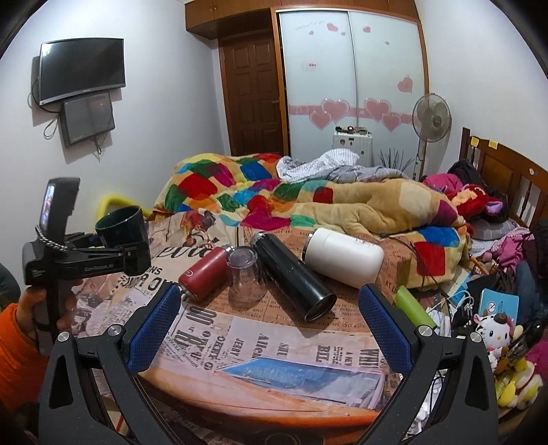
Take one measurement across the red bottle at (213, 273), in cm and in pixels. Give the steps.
Real span ≈ 6.1 cm
Opposite edges: (201, 258), (221, 283)
Apparent span = sqrt((221 - 201)^2 + (283 - 258)^2) = 32 px
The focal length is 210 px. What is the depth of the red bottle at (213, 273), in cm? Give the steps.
Distance = focal length * real span / apparent span = 210 * 6.1 / 32 = 40.0 cm
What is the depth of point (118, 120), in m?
1.148
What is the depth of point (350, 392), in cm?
20.8
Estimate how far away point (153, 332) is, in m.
0.078
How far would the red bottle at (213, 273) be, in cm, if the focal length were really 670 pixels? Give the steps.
Distance = focal length * real span / apparent span = 670 * 6.1 / 32 = 127.7 cm
